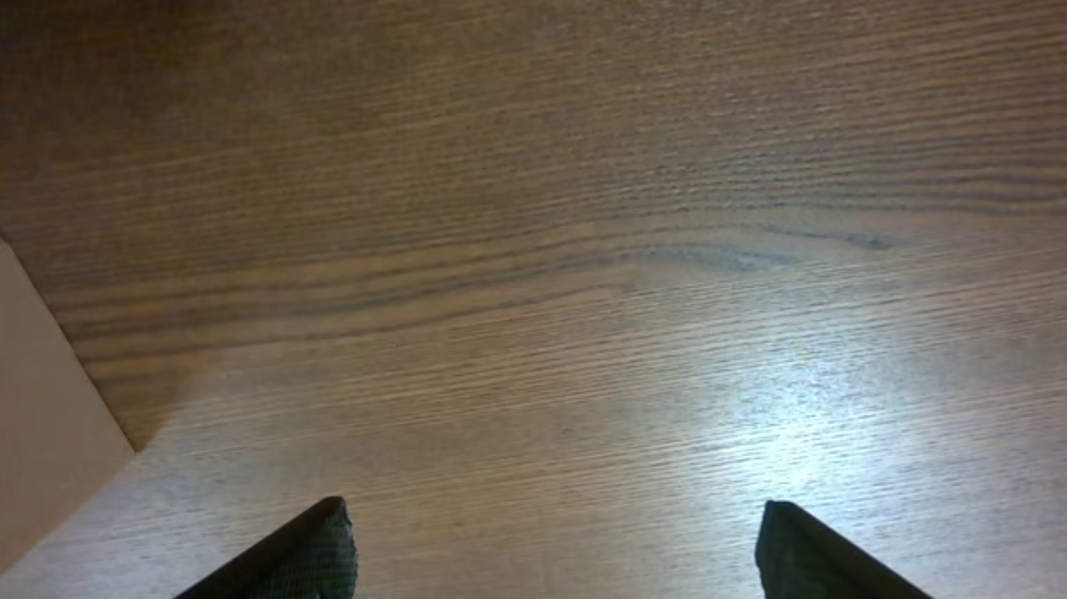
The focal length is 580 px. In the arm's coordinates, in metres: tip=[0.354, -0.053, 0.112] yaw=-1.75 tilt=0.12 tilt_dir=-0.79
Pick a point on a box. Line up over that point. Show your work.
Box: at (64, 447)
Where the gripper would land: (539, 304)
Gap right in the picture ≈ -0.168 m
Gap up in the picture ≈ -0.046 m
Picture right, in the arm's axes = (cos(yaw), sin(yaw)) = (cos(-1.75), sin(-1.75)) = (-0.178, -0.984)
Picture up, in the arm's axes = (-sin(yaw), cos(yaw)) = (0.984, -0.178)
Move = gap right × picture right + gap up × picture up = -0.168 × (-0.178, -0.984) + (-0.046) × (0.984, -0.178) = (-0.015, 0.174) m
Goal = tip + move = (0.354, -0.053) + (-0.015, 0.174) = (0.339, 0.121) m
Length of the move = √((-0.015)² + 0.174²) = 0.175 m
Lined up to begin with (within 0.02 m)? 0.175 ≥ 0.02, so no
